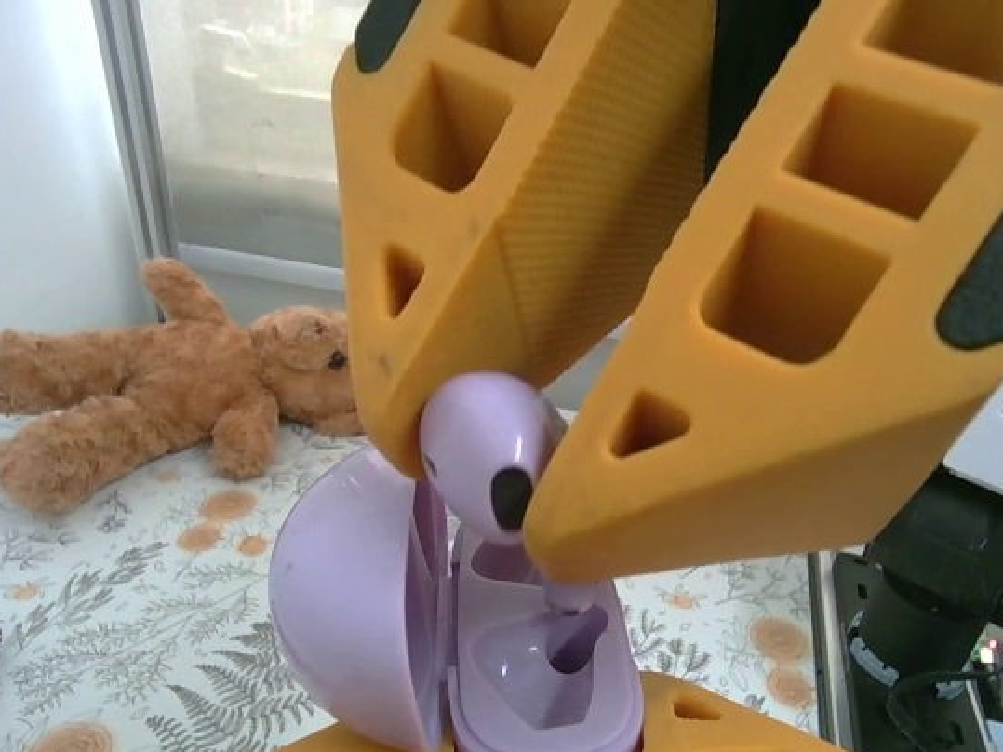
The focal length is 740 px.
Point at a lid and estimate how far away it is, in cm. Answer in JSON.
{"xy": [358, 576], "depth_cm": 7.1}
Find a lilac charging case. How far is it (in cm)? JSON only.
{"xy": [402, 633], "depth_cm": 6.8}
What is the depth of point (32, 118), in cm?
68.9
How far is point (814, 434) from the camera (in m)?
0.05
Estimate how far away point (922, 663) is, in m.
0.42
